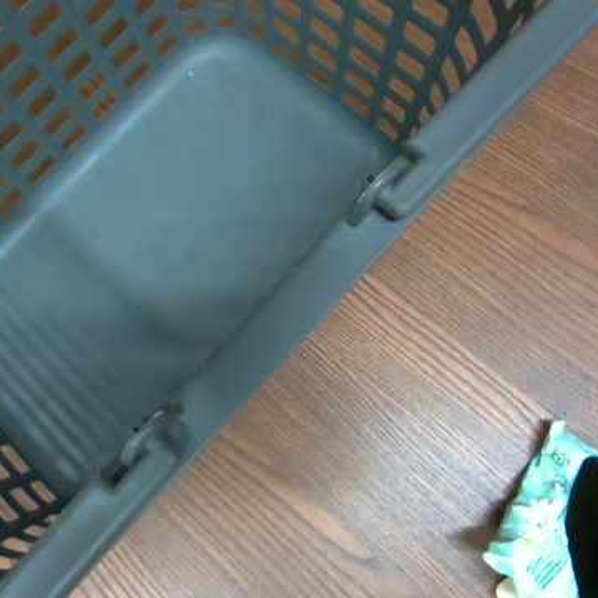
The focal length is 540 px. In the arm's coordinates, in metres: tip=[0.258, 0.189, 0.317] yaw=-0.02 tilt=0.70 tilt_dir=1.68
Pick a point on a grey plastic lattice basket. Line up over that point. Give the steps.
Grey plastic lattice basket: at (65, 196)
Where the gripper would land: (292, 445)
Offset right in the picture ≈ -0.186 m
Offset up in the picture ≈ 0.198 m
Picture right, in the arm's axes = (cos(yaw), sin(yaw)) = (cos(-0.02), sin(-0.02)) = (1.000, -0.020)
Picture up, in the arm's axes = (-sin(yaw), cos(yaw)) = (0.020, 1.000)
Move = offset right × picture right + offset up × picture up = -0.186 × (1.000, -0.020) + 0.198 × (0.020, 1.000) = (-0.182, 0.202) m
Goal = tip + move = (0.258, 0.189) + (-0.182, 0.202) = (0.076, 0.391) m
Distance to move = √((-0.182)² + 0.202²) = 0.272 m
Lined up before the move (within 0.02 m)? 0.272 ≥ 0.02, so no
